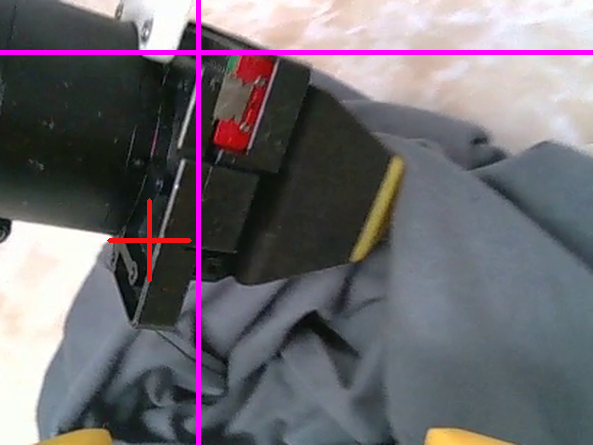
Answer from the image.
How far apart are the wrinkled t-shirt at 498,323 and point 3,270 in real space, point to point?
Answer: 38.3 cm
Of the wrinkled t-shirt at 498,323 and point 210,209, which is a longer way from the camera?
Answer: the wrinkled t-shirt at 498,323
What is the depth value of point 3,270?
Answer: 42.5 cm
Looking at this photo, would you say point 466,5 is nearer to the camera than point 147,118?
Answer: nope
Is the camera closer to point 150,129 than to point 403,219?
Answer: yep
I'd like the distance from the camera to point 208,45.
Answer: 12.8 cm
